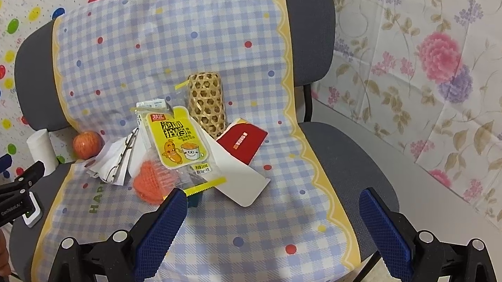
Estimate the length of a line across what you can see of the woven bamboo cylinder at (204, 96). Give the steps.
Actual span ≈ 12.4 cm
Edge pixels: (201, 72), (210, 135)
Span in pixels = sqrt((210 - 201)^2 + (135 - 72)^2) = 64 px
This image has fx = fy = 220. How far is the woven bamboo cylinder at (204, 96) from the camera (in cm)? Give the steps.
Depth = focal length * actual span / span in pixels = 220 * 12.4 / 64 = 42.6 cm
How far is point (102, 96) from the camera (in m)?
0.37
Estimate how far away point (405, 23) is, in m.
0.38
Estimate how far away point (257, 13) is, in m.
0.42
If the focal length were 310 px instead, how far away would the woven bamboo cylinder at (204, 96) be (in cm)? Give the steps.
Depth = focal length * actual span / span in pixels = 310 * 12.4 / 64 = 60.1 cm
